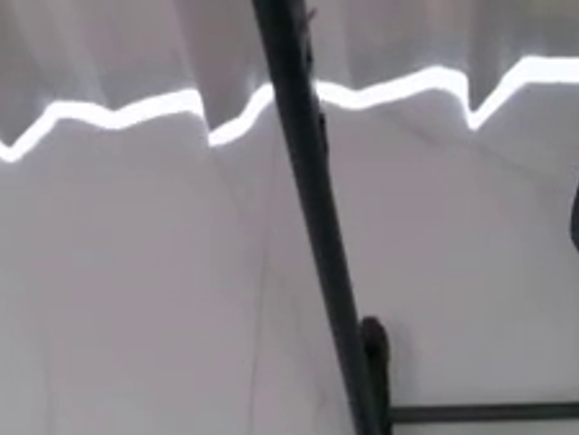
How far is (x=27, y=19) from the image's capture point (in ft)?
4.33

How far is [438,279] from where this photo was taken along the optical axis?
1112 mm

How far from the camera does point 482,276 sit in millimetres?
1107

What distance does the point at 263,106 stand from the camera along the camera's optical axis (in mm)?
1386

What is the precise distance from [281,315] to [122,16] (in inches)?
21.66

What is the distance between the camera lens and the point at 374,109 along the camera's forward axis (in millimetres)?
1364

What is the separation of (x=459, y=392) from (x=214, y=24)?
66.1cm

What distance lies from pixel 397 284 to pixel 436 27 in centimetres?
43.3

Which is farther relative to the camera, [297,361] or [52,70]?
[52,70]

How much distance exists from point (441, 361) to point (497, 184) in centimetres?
30.6

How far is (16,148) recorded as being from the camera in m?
1.43

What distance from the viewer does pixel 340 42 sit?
1.33 meters

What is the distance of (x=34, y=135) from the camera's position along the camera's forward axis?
4.735 feet

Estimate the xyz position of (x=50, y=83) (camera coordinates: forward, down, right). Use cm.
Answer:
(141.6, -23.4, -41.6)

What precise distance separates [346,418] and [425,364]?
119mm

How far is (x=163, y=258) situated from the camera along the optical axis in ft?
3.94

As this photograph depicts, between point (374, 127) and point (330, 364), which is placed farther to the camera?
point (374, 127)

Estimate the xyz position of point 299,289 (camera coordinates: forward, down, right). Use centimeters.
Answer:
(113.0, 9.5, 1.1)

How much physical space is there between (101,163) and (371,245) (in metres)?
0.48

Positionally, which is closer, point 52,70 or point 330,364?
point 330,364

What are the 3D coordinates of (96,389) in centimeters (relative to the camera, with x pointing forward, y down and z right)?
(106.2, 22.2, -24.9)
